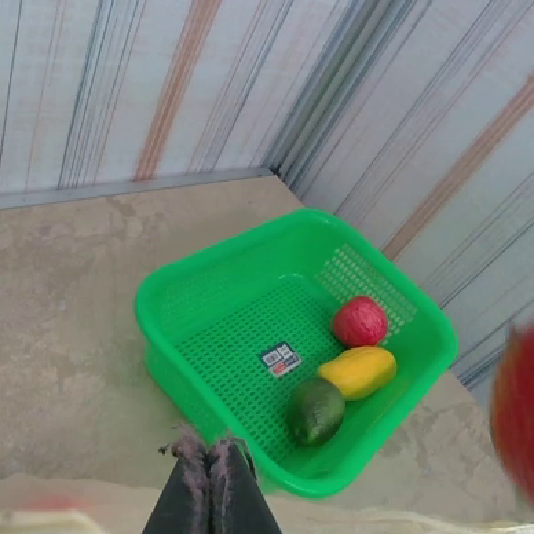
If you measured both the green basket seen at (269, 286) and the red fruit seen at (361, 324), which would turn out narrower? The red fruit
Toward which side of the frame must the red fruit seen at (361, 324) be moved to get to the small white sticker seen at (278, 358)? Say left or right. Left
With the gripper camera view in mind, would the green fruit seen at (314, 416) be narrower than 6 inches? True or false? True
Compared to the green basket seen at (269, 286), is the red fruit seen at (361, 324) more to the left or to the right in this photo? Right
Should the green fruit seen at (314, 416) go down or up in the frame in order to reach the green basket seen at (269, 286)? Up
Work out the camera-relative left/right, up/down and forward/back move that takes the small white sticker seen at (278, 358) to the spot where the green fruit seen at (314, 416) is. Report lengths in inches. 0.9 inches right, 1.8 inches down, 4.0 inches back
